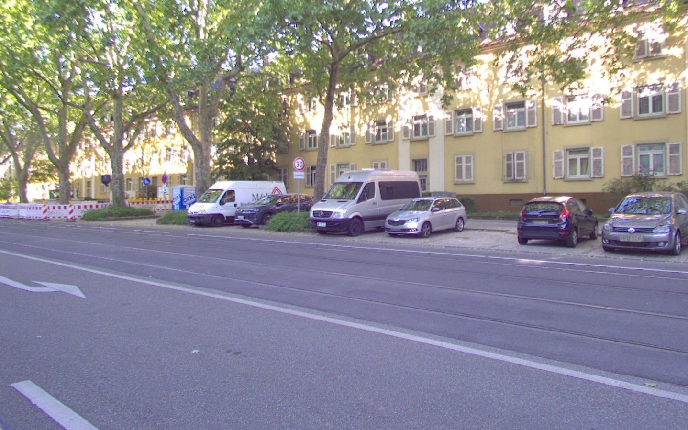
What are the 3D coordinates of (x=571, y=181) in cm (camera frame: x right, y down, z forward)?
(1245, -177, 2548)

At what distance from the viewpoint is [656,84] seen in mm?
22768

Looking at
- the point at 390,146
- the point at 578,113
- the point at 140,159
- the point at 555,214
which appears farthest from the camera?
the point at 140,159

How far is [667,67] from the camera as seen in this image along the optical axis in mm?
22310

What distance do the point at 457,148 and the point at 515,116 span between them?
13.5 feet

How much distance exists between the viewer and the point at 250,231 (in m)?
22.8

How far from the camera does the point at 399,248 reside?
14.1 meters

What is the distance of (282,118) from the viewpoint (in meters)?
40.8

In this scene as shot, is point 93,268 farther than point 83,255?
No

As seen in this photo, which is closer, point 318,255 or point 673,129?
point 318,255

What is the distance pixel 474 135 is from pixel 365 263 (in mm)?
21147

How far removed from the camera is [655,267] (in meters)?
9.18

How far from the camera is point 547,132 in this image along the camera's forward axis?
26.2 metres

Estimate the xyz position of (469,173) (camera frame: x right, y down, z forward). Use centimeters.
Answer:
(789, -253, 2954)

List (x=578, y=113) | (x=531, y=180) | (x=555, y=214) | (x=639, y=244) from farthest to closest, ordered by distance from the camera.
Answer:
(x=531, y=180)
(x=578, y=113)
(x=555, y=214)
(x=639, y=244)

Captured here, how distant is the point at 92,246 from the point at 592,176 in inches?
914

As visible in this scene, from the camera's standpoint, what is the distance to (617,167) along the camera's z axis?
78.6ft

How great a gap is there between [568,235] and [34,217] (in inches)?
1483

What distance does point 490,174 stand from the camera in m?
28.6

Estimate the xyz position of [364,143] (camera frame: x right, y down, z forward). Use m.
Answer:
(1.53, -5.15, 35.00)

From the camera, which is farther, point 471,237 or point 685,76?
point 685,76

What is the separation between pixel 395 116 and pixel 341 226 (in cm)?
1712

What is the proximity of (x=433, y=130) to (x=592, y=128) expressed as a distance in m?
9.70
